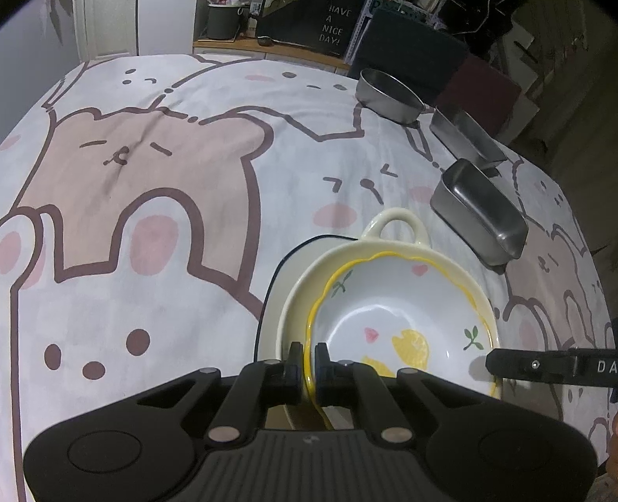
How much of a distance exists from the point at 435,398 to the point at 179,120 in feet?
1.234

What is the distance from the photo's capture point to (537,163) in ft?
7.037

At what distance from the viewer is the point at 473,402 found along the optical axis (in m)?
0.068

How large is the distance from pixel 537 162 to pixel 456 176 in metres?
2.835

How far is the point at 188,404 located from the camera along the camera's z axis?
0.218ft

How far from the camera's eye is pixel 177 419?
5.9cm

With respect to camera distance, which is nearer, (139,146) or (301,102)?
(139,146)

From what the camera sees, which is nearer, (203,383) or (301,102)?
(203,383)

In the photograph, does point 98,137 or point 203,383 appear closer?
point 203,383

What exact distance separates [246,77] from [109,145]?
23.5cm

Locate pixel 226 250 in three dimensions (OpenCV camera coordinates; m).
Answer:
(-0.070, -0.002, 0.242)

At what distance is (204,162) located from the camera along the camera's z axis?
0.286 m

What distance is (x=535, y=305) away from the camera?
0.315 m

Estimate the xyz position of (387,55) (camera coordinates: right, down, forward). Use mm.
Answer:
(290, -750, 903)

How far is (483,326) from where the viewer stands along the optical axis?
192 millimetres

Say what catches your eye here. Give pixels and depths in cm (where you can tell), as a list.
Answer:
- round steel pan (389,95)
- bear-print cloth (135,191): 24.9 cm
- cream handled bowl (397,226)
- steel rectangular tray (480,215)
- dark-rimmed plate (272,304)

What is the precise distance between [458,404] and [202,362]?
0.579 ft

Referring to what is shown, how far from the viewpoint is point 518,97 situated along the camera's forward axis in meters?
1.502
